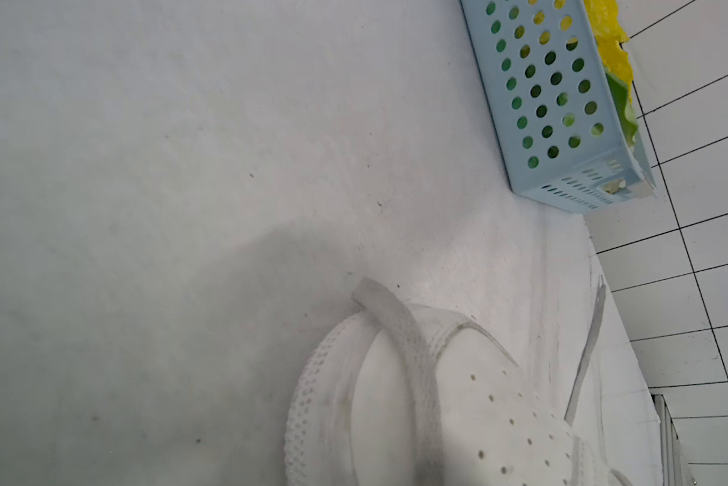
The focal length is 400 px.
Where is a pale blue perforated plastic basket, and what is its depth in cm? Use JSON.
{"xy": [570, 162], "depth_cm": 27.7}
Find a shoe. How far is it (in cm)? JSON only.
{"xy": [418, 423], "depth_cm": 9.4}
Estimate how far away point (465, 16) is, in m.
0.316
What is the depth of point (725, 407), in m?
0.569
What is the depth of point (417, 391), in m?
0.098
